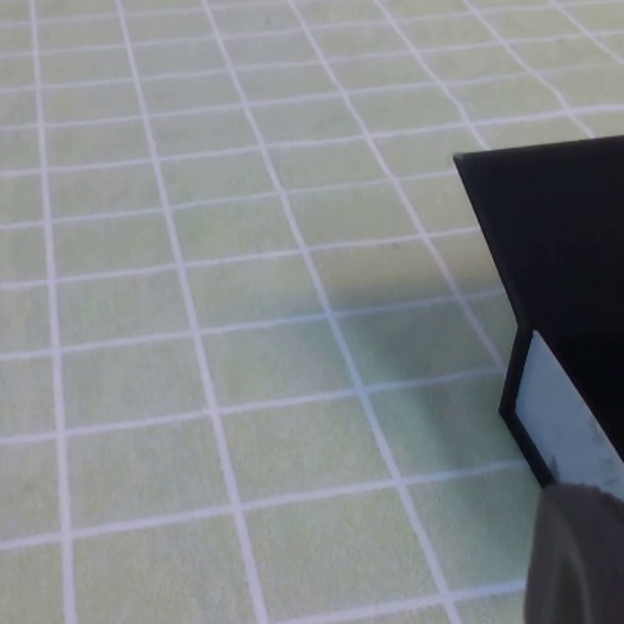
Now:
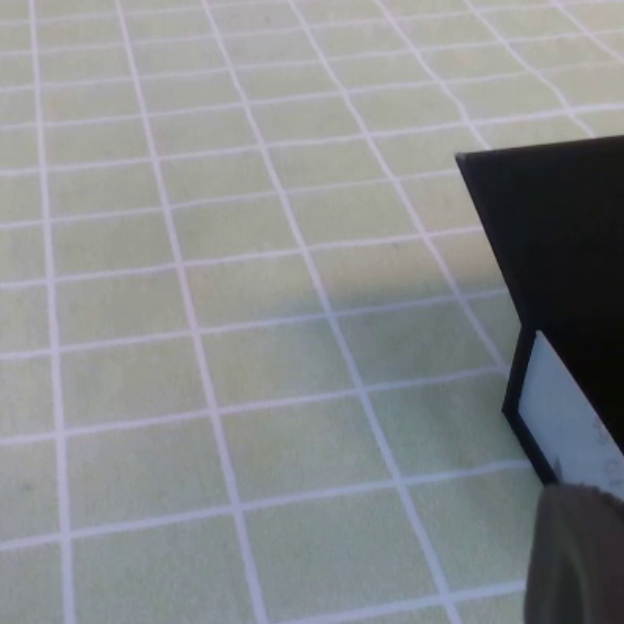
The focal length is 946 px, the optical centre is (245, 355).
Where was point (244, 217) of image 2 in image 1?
[244, 218]
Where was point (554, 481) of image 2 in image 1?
[551, 481]
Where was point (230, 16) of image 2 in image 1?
[230, 17]
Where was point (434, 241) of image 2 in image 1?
[434, 241]
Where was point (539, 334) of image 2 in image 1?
[536, 334]
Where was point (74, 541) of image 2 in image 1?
[75, 540]
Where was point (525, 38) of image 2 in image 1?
[525, 39]
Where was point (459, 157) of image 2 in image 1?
[457, 158]
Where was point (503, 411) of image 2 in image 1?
[500, 410]
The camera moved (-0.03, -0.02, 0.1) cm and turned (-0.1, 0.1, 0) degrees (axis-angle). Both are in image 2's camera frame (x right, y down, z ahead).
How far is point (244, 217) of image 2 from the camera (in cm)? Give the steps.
Same point in image 1: (244, 218)
Lens distortion: small
With the camera's turn undone = (244, 218) rotated by (0.1, -0.1, 0) degrees = (242, 216)
Disparity in x = 242 - 244 = -2 px, too small to triangulate
Depth ≈ 39.1 cm
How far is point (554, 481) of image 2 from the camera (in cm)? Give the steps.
Same point in image 1: (551, 481)
Lens distortion: small
With the camera's turn undone = (551, 481) rotated by (0.1, -0.1, 0) degrees = (549, 479)
Disparity in x = 549 - 554 = -5 px, too small to triangulate
Depth ≈ 27.6 cm
